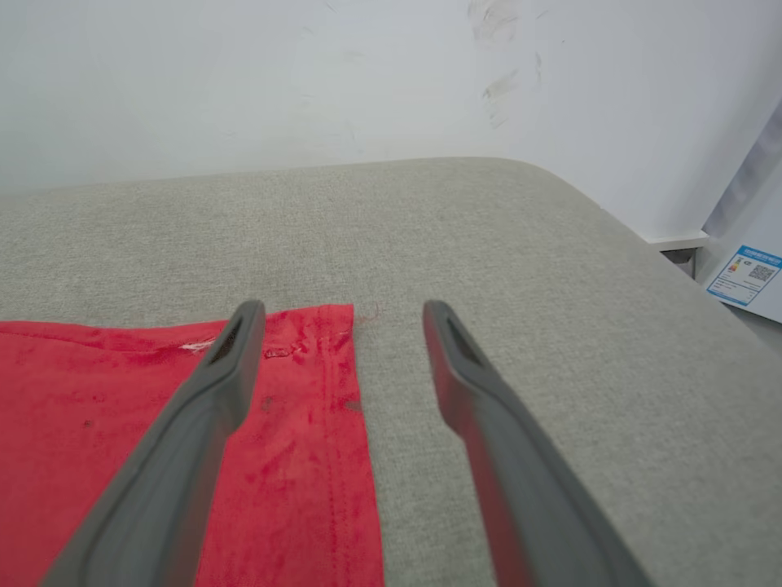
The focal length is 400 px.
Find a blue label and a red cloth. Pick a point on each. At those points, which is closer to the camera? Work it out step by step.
Blue label: at (747, 275), depth ≈ 67.8 cm
Red cloth: at (23, 425), depth ≈ 17.1 cm
Depths: 17.1 < 67.8
Closer to the camera: red cloth
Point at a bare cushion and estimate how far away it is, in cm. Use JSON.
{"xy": [552, 244], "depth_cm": 28.5}
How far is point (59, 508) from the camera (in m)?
0.147
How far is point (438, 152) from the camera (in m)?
0.599
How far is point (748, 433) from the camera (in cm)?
17.8
